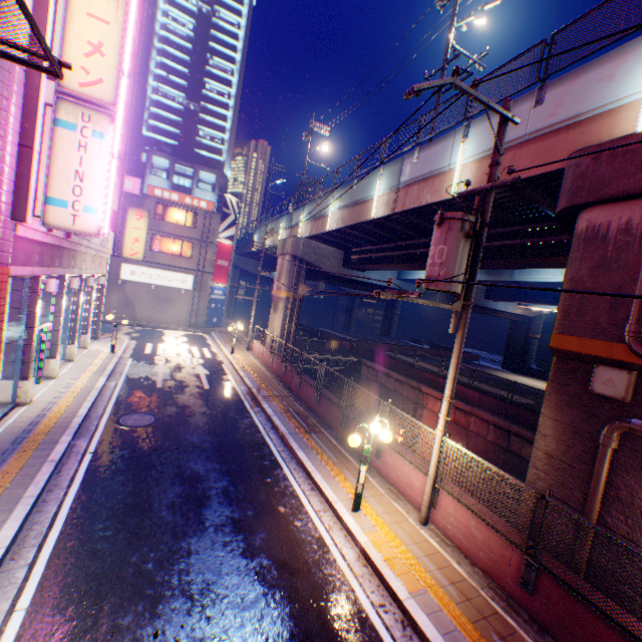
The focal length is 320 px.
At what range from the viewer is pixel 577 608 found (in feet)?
16.8

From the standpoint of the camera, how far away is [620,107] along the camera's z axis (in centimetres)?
729

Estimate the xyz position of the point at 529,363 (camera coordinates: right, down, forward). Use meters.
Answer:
(24.90, 5.10, 38.41)

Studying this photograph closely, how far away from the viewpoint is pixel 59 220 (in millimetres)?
8688

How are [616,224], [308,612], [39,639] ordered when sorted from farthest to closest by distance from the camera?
[616,224] → [308,612] → [39,639]

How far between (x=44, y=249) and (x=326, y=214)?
586 inches

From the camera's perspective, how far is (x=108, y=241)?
18641 mm

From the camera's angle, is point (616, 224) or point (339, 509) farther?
point (339, 509)

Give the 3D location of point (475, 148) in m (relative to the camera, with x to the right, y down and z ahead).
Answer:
(5.18, -5.75, 10.73)

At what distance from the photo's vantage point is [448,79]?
20.4 feet

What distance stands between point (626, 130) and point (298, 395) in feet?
46.9

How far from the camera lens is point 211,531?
6758 mm

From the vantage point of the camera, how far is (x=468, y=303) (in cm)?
736

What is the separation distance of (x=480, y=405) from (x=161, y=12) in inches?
2818

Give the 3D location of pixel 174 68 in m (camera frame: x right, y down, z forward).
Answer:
(-24.05, -41.29, 52.53)

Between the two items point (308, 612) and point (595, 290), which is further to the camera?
point (595, 290)

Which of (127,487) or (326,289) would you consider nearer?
(127,487)

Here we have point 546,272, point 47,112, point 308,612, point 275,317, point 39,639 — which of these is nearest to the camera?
point 39,639

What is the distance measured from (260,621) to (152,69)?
228 feet

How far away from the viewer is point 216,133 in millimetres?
56406

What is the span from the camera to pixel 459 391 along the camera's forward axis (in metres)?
20.2

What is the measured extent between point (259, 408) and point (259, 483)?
18.0ft

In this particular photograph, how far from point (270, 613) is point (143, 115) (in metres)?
65.9
